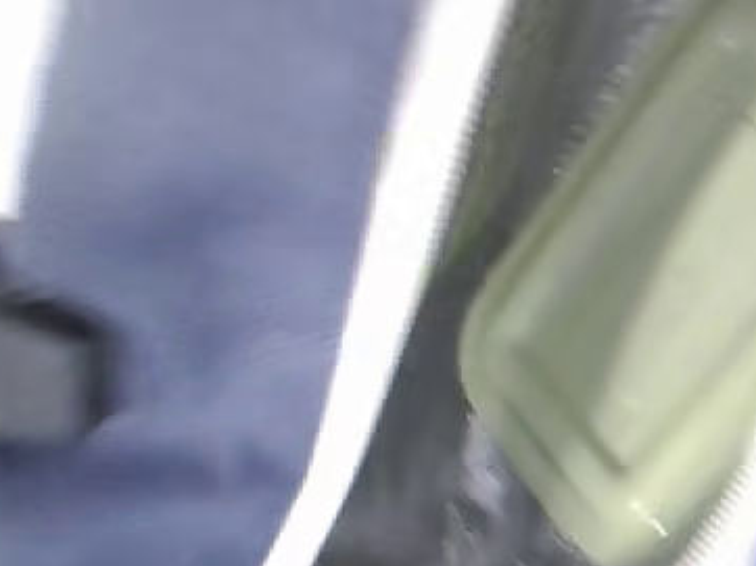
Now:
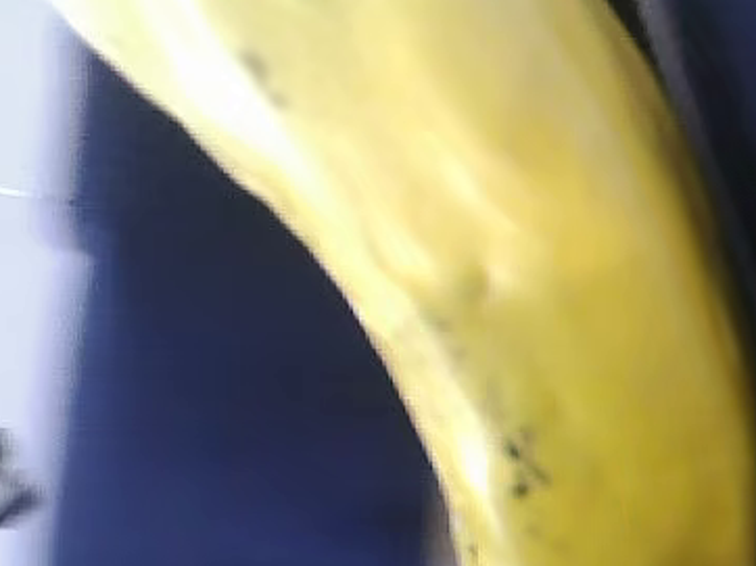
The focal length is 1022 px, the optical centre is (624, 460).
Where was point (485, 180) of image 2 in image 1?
out of view
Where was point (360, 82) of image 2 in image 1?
out of view
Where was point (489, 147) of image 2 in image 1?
out of view
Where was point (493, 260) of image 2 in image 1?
out of view
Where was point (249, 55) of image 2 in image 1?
out of view
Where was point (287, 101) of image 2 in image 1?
out of view
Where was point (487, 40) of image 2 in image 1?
out of view
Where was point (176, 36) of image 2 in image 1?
out of view
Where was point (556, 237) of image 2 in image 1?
out of view
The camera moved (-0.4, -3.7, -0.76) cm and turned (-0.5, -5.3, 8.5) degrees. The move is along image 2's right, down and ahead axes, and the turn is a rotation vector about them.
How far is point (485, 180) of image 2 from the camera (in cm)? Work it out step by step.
In image 1: out of view, so can't triangulate
Estimated depth ≈ 7.7 cm
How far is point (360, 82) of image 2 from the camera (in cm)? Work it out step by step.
In image 1: out of view, so can't triangulate
Estimated depth ≈ 7.6 cm
